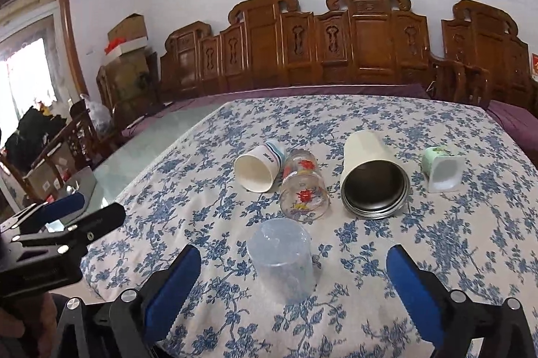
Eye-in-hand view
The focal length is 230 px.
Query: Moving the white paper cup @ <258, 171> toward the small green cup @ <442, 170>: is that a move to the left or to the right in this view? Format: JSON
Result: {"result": "right"}
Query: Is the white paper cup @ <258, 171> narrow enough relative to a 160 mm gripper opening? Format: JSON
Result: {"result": true}
